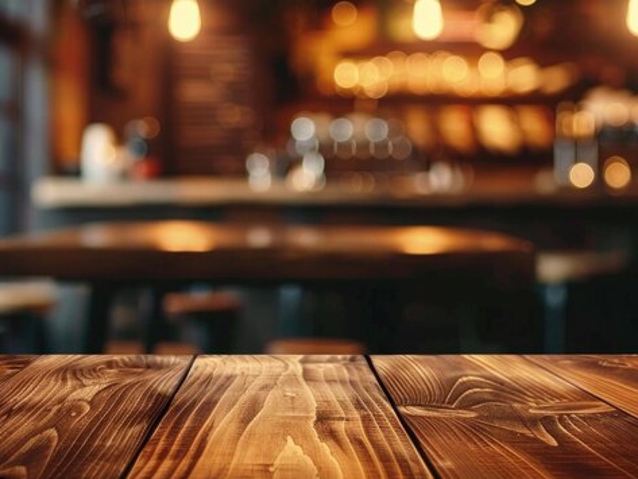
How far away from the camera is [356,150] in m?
6.04

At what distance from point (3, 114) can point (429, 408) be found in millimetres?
4376

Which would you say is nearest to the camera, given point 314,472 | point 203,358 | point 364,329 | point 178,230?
point 314,472

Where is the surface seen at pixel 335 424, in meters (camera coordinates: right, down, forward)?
(0.01, 0.17, 0.85)

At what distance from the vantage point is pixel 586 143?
6114 millimetres

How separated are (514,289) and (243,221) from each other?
2.61 m

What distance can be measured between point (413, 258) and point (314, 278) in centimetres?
26

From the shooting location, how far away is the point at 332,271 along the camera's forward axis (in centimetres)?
237

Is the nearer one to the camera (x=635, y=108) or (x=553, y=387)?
(x=553, y=387)

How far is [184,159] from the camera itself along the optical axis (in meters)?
7.06

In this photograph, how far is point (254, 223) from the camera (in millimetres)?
4804

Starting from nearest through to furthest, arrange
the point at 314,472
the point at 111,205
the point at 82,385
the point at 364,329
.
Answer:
1. the point at 314,472
2. the point at 82,385
3. the point at 364,329
4. the point at 111,205

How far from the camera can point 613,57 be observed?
6967 millimetres

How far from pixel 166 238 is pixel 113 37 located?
362 centimetres

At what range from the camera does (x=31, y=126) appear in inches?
200

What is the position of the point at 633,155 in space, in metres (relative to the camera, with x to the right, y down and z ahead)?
(2.15, -0.57, 6.33)

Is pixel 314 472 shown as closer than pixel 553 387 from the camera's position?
Yes

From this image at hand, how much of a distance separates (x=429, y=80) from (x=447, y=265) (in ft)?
15.9

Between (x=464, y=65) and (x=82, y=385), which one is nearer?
(x=82, y=385)

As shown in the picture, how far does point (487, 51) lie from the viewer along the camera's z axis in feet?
22.7

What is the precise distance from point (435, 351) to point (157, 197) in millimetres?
1642

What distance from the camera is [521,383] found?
1.06 metres

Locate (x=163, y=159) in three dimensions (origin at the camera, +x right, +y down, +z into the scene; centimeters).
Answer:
(-119, -61, 705)
